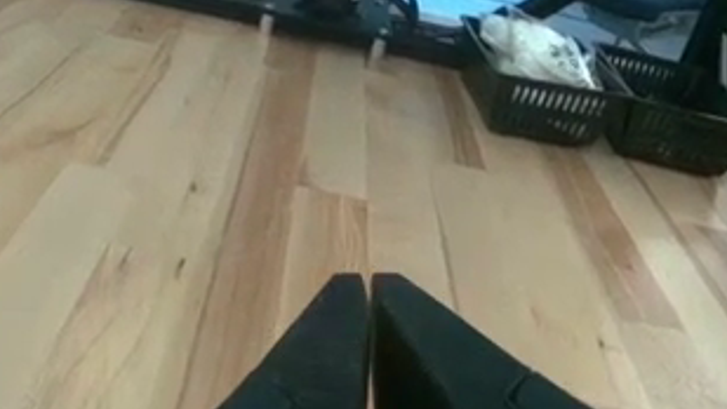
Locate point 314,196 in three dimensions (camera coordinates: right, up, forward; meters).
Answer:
(-0.031, 0.005, 0.468)

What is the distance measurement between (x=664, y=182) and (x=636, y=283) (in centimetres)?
18.1

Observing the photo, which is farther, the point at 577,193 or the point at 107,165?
the point at 577,193

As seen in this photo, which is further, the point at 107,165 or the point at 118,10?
the point at 118,10

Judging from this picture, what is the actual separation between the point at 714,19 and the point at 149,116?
53.6 centimetres

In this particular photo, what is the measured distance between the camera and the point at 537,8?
28.60 inches

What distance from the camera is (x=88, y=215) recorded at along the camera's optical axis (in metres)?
0.392

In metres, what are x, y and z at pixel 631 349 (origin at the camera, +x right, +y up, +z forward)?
(0.139, -0.075, 0.410)

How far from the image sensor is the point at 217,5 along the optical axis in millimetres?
724

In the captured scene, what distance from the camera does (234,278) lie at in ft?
1.238

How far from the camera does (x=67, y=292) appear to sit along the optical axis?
33.9 centimetres

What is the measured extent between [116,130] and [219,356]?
8.32 inches

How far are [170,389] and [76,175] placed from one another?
0.171 metres

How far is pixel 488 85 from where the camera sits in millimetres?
637

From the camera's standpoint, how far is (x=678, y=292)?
472mm

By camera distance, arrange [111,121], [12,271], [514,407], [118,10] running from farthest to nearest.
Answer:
[118,10], [111,121], [12,271], [514,407]

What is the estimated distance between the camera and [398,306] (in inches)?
3.65

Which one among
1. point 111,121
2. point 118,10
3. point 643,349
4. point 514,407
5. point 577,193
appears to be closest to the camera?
point 514,407

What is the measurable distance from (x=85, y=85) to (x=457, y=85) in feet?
1.114

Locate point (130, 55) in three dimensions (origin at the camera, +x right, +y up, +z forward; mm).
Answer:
(-187, 120, 594)

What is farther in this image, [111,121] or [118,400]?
[111,121]

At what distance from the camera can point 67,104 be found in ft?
1.623

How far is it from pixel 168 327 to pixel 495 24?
0.439 metres
